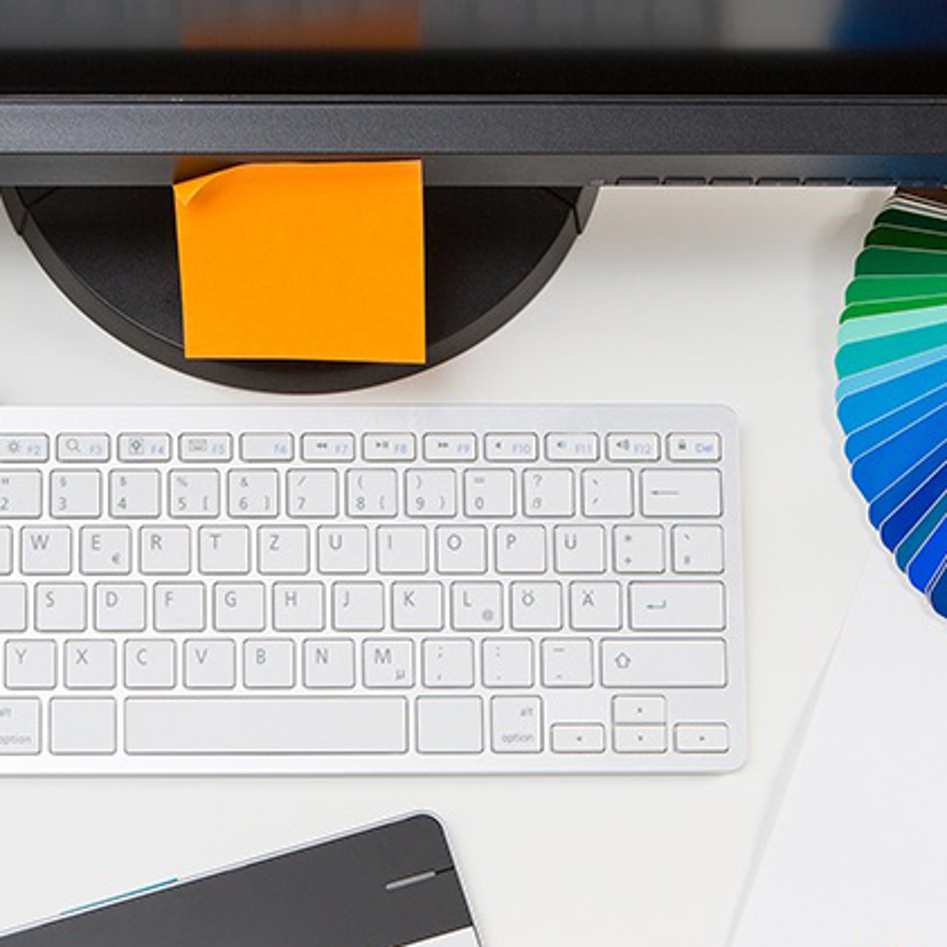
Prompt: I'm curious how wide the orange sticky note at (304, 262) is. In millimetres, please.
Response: In reality, the orange sticky note at (304, 262) is 75 mm wide.

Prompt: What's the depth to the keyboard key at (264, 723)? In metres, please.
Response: Relative to the camera, the keyboard key at (264, 723) sits at a depth of 0.714 m.

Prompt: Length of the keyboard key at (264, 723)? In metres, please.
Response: The estimate for the length of the keyboard key at (264, 723) is 0.089 m.

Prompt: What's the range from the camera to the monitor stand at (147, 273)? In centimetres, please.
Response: From where the picture was taken, the monitor stand at (147, 273) is about 73.4 cm away.

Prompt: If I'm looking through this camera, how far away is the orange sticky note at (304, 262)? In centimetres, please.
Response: The estimated depth of the orange sticky note at (304, 262) from the camera is 69.3 cm.

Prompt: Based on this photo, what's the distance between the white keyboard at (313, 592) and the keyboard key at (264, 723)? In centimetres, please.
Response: The actual distance between the white keyboard at (313, 592) and the keyboard key at (264, 723) is close to 4.6 cm.

